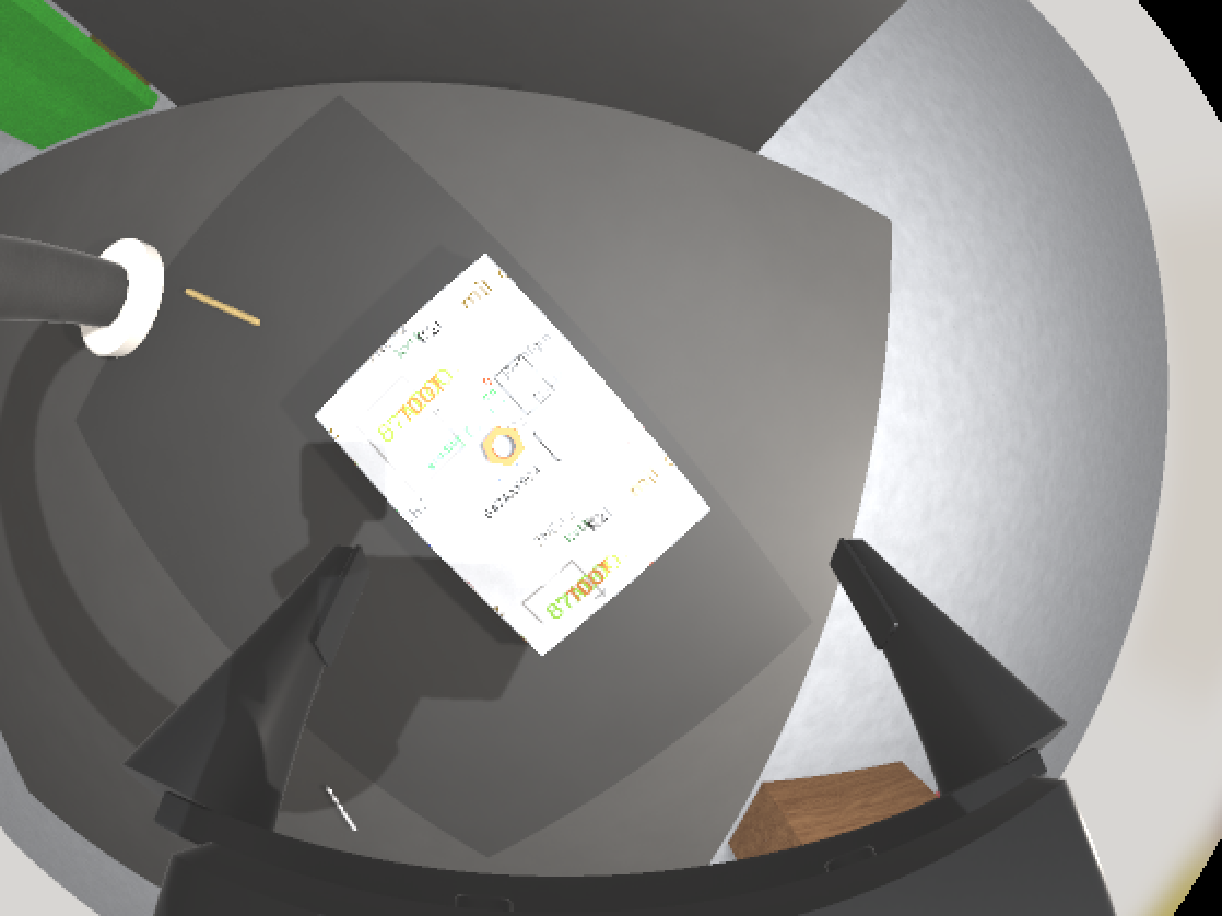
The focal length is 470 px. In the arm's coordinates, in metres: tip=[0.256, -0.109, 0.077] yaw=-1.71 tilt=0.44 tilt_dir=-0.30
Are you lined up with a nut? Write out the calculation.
Nut: at (490, 447)
Where the gripper would land: (559, 475)
Offset right in the picture ≈ -0.036 m
Offset up in the picture ≈ 0.016 m
Picture right, in the arm's axes = (cos(yaw), sin(yaw)) = (cos(-1.71), sin(-1.71)) = (-0.139, -0.990)
Picture up, in the arm's axes = (-sin(yaw), cos(yaw)) = (0.990, -0.139)
Move = offset right × picture right + offset up × picture up = -0.036 × (-0.139, -0.990) + 0.016 × (0.990, -0.139) = (0.021, 0.033) m
Goal = tip + move = (0.256, -0.109) + (0.021, 0.033) = (0.277, -0.076) m
Distance to move = √(0.021² + 0.033²) = 0.039 m
Lined up (within 0.02 m)? 0.039 ≥ 0.02, so no
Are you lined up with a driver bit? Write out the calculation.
Driver bit: at (224, 307)
Where the gripper would land: (559, 475)
Offset right in the picture ≈ -0.217 m
Offset up in the picture ≈ 0.113 m
Picture right, in the arm's axes = (cos(yaw), sin(yaw)) = (cos(-1.71), sin(-1.71)) = (-0.139, -0.990)
Picture up, in the arm's axes = (-sin(yaw), cos(yaw)) = (0.990, -0.139)
Move = offset right × picture right + offset up × picture up = -0.217 × (-0.139, -0.990) + 0.113 × (0.990, -0.139) = (0.142, 0.199) m
Goal = tip + move = (0.256, -0.109) + (0.142, 0.199) = (0.398, 0.090) m
Distance to move = √(0.142² + 0.199²) = 0.244 m
Lined up (within 0.02 m)? 0.244 ≥ 0.02, so no
